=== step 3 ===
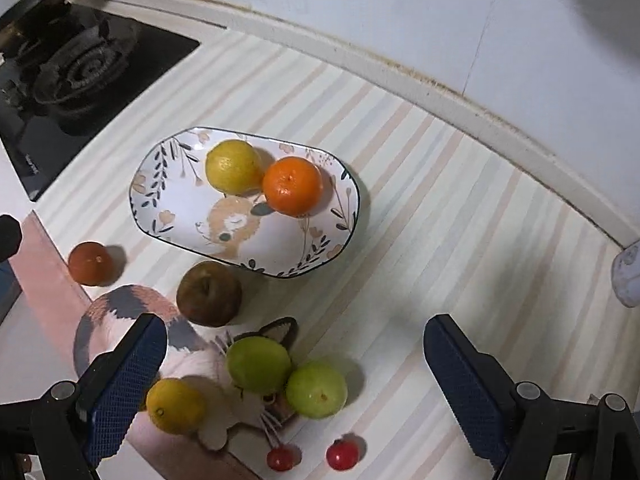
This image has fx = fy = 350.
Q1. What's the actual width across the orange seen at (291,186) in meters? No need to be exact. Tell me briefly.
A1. The orange seen at (291,186) is approximately 0.06 m in width.

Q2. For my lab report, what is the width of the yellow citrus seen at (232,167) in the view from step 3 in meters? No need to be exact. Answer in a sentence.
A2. The width of the yellow citrus seen at (232,167) in the view from step 3 is 0.07 m.

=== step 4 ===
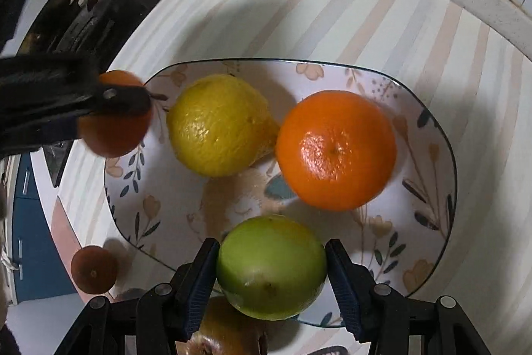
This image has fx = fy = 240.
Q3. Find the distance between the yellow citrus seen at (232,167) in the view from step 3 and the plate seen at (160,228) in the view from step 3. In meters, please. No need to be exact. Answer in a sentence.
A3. distance from the yellow citrus seen at (232,167) in the view from step 3 to the plate seen at (160,228) in the view from step 3 is roughly 0.11 m

